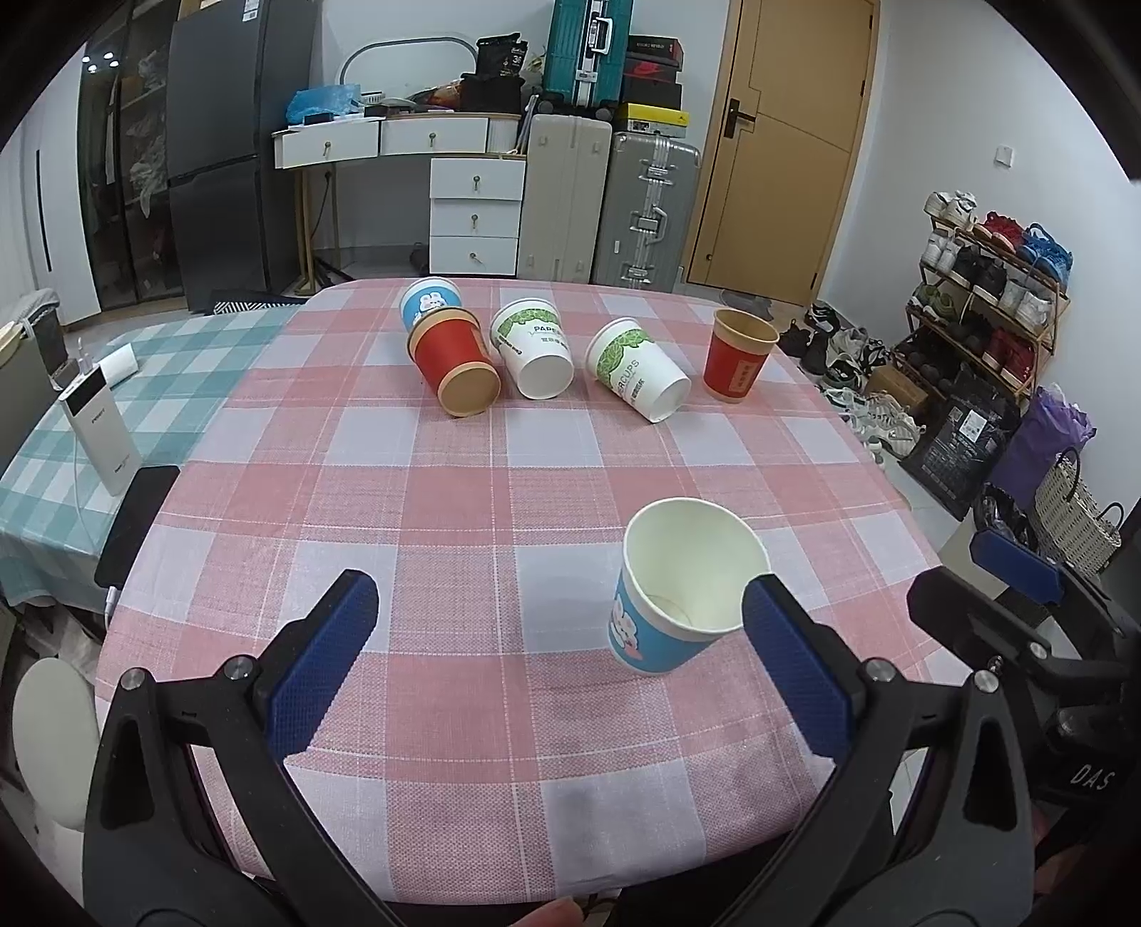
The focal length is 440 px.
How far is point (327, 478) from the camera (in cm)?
30.4
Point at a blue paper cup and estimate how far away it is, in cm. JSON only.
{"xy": [429, 294], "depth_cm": 42.3}
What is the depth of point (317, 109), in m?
1.150
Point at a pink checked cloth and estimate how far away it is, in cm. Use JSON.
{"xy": [485, 758], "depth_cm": 17.7}
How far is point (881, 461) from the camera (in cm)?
115.1
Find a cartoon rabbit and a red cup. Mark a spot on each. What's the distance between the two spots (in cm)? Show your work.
Cartoon rabbit: at (624, 625), depth ≈ 20.0 cm
Red cup: at (446, 342), depth ≈ 36.1 cm
Difference in the image plane ≈ 21.9 cm
Depth difference = 36.1 - 20.0 = 16.1 cm
Total distance = √(difference in the image plane² + depth difference²) = √(21.9² + 16.1²) = 27.2 cm
